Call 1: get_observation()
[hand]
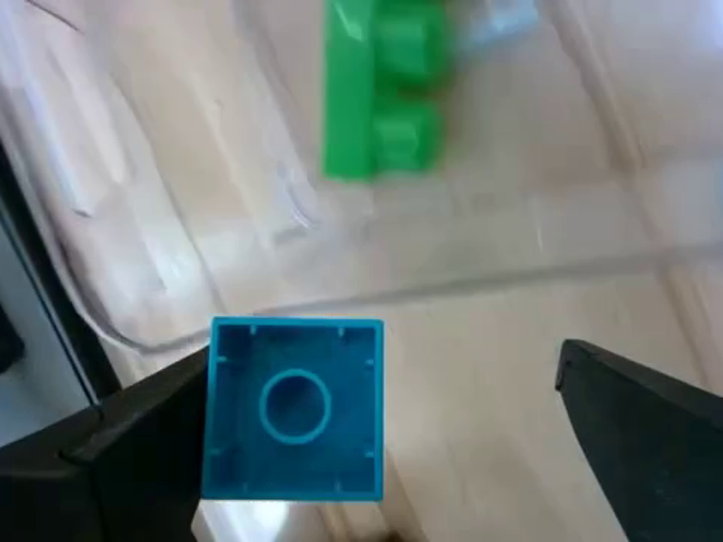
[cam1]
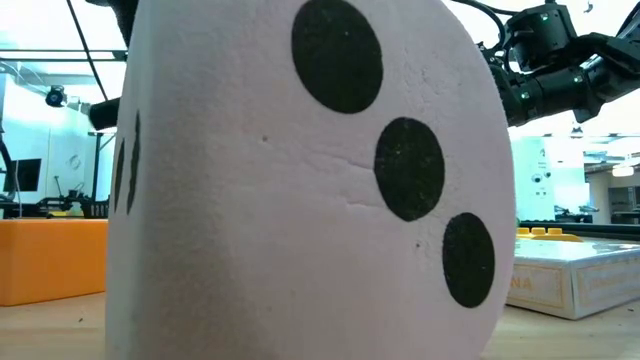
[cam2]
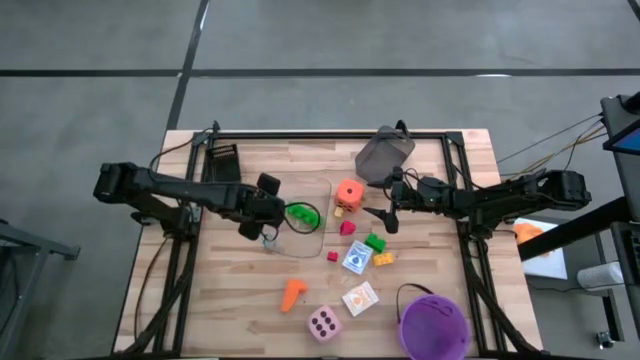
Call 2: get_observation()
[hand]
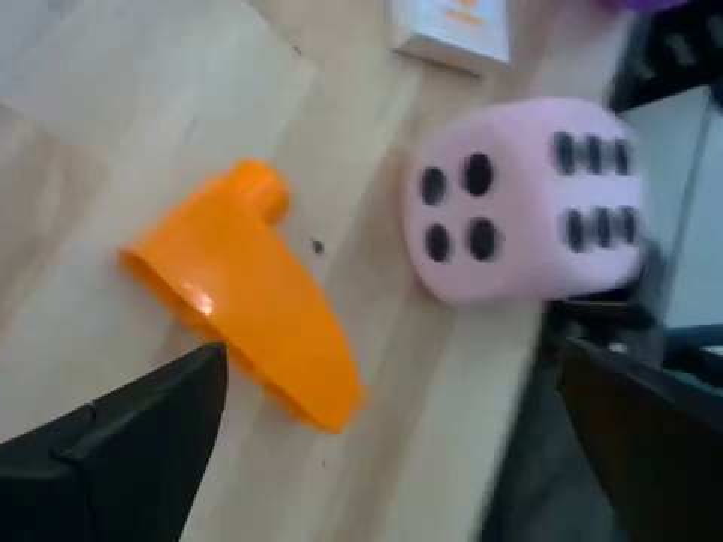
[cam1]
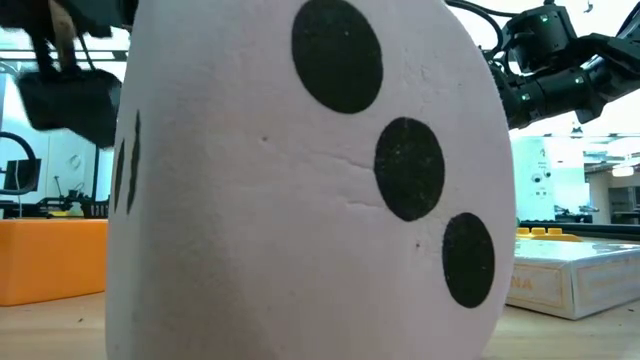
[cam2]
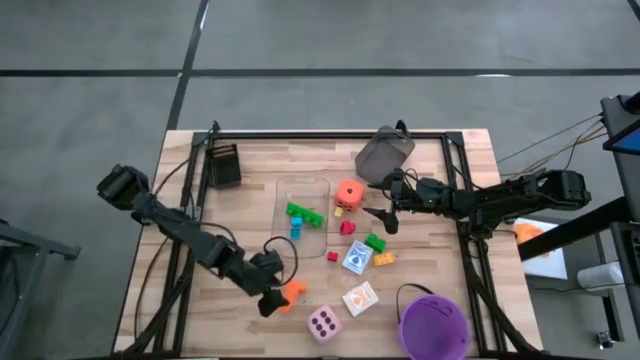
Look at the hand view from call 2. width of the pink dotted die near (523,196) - 3.9 inches
